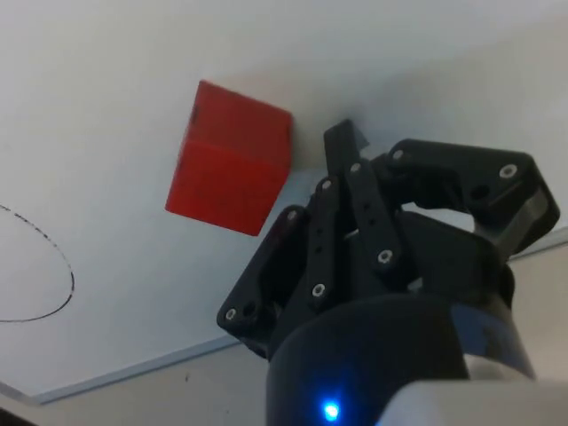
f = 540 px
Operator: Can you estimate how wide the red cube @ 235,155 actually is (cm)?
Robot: Approximately 4.7 cm.
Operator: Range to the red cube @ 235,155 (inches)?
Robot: The red cube @ 235,155 sits about 9.2 in away.
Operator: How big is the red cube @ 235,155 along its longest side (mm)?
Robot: Around 67 mm, longest side.
